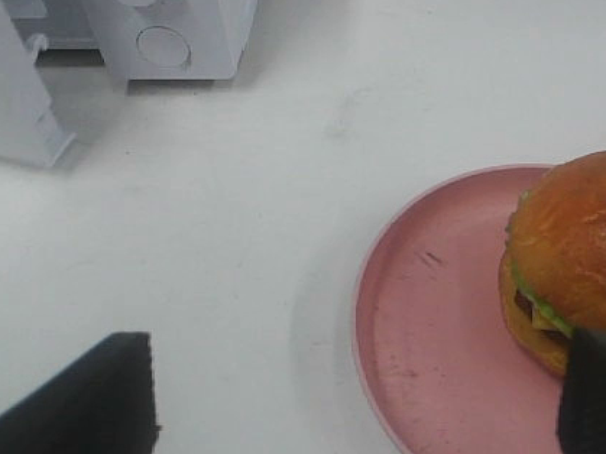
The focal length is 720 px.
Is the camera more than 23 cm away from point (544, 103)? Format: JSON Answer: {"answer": true}
